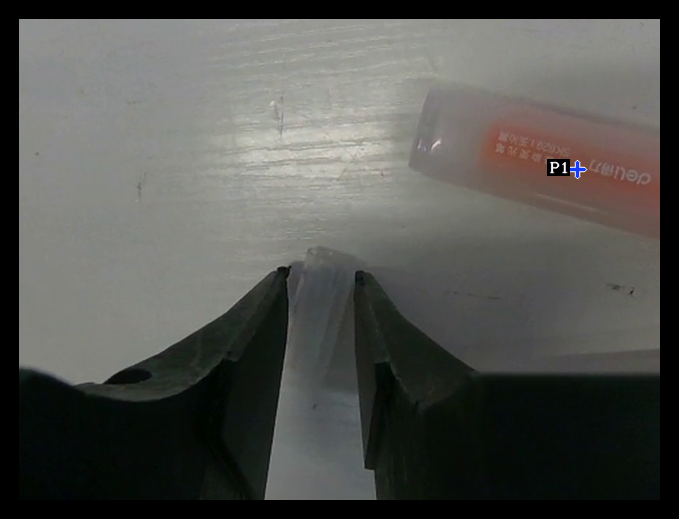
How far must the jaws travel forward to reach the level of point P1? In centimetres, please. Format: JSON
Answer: {"answer_cm": 0.7}
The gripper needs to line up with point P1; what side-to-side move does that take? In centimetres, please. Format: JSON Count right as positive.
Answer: {"right_cm": 6.2}
